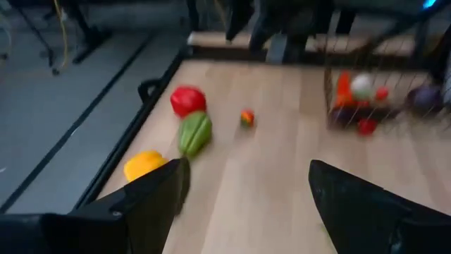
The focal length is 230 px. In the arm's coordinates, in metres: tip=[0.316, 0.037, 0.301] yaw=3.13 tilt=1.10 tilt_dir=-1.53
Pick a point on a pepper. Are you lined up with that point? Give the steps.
Pepper: pixel (148, 161)
Where the gripper would land if it went straight down: below the image
Gap right in the image ≈ -0.186 m
Gap up in the image ≈ 0.185 m
Image right, in the arm's axes = (cos(yaw), sin(yaw)) = (cos(3.13), sin(3.13)) = (-1.000, 0.012)
Image up, in the arm's axes = (-sin(yaw), cos(yaw)) = (-0.012, -1.000)
Move = gap right * image right + gap up * image up = -0.186 * (-1.000, 0.012) + 0.185 * (-0.012, -1.000) = (0.184, -0.187) m
Goal = tip + move = (0.316, 0.037) + (0.184, -0.187) = (0.500, -0.150) m
Length of the move = sqrt(0.184^2 + (-0.187)^2) = 0.262 m
Lined up (within 0.02 m)? 0.262 >= 0.02, so no
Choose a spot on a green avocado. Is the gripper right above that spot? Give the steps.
Green avocado: pixel (194, 130)
Where the gripper would land if it went straight down: below the image
Gap right in the image ≈ -0.109 m
Gap up in the image ≈ 0.270 m
Image right, in the arm's axes = (cos(yaw), sin(yaw)) = (cos(3.13), sin(3.13)) = (-1.000, 0.012)
Image up, in the arm's axes = (-sin(yaw), cos(yaw)) = (-0.012, -1.000)
Move = gap right * image right + gap up * image up = -0.109 * (-1.000, 0.012) + 0.270 * (-0.012, -1.000) = (0.106, -0.271) m
Goal = tip + move = (0.316, 0.037) + (0.106, -0.271) = (0.422, -0.234) m
Length of the move = sqrt(0.106^2 + (-0.271)^2) = 0.291 m
Lined up (within 0.02 m)? 0.291 >= 0.02, so no
